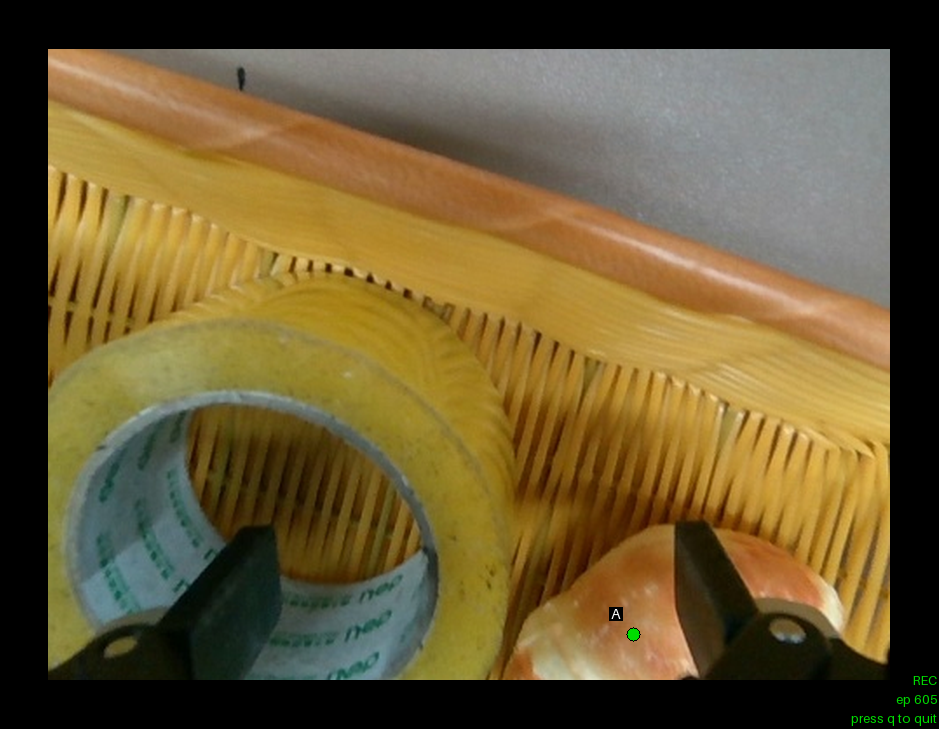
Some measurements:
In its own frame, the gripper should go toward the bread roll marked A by 4 cm to the right and 2 cm down.
